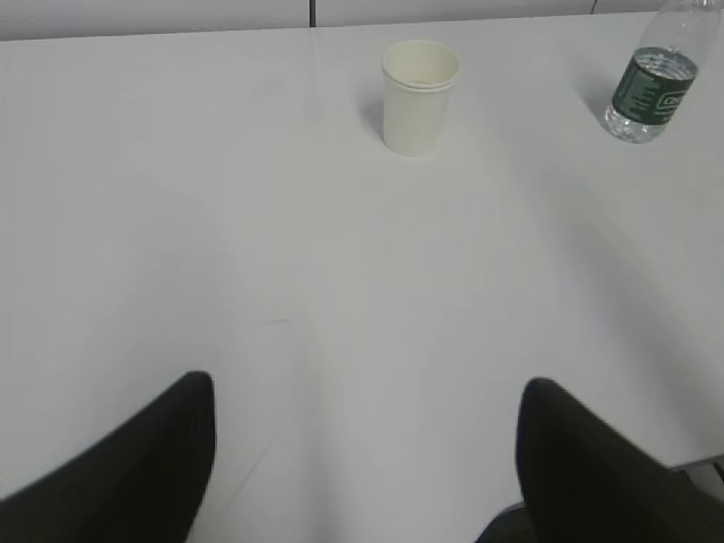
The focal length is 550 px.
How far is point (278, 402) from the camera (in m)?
0.360
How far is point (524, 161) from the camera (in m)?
0.538
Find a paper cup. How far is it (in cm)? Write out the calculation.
Location: (421, 68)
Edges: (421, 41), (421, 154)
Size in pixels = 154 - 41 = 113 px
Physical size ≈ 10.1 cm
Distance = focal length * physical size / size in pixels = 550 * 10.1 / 113 = 49.2 cm
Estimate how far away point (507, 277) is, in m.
0.440
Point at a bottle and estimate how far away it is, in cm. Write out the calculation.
Location: (664, 65)
Edges: (634, 51), (692, 80)
Size in pixels = sqrt((692 - 634)^2 + (80 - 51)^2) = 65 px
Physical size ≈ 5.7 cm
Distance = focal length * physical size / size in pixels = 550 * 5.7 / 65 = 48.2 cm
